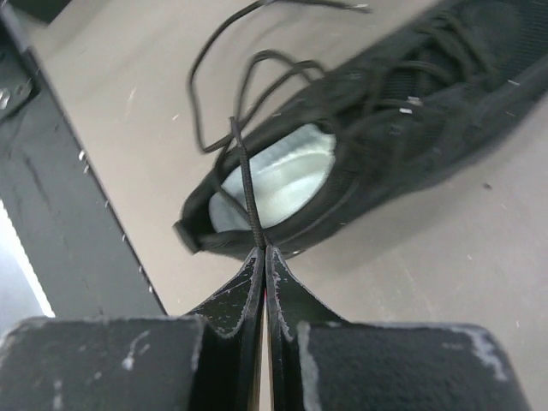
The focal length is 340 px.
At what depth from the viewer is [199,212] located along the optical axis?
0.609 feet

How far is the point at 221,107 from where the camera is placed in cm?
29.1

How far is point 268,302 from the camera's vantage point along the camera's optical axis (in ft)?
0.295

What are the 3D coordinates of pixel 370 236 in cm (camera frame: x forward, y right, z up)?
(26.6, 7.6, -2.3)

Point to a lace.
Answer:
[247, 184]

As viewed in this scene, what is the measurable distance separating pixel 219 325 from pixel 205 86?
266 millimetres

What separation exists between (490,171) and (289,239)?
161mm

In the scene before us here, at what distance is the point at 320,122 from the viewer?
0.167 meters

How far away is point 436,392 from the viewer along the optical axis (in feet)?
0.097

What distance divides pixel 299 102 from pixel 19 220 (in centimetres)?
33.7

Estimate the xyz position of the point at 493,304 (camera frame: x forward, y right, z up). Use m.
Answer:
(0.246, 0.163, -0.071)

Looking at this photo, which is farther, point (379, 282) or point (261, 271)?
point (379, 282)

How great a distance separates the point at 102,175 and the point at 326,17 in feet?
0.818

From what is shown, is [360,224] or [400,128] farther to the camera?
[360,224]

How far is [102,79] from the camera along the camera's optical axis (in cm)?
32.0

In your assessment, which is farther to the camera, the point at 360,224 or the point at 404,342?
the point at 360,224

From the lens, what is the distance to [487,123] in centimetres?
19.1

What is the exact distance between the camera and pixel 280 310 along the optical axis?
8.0 cm
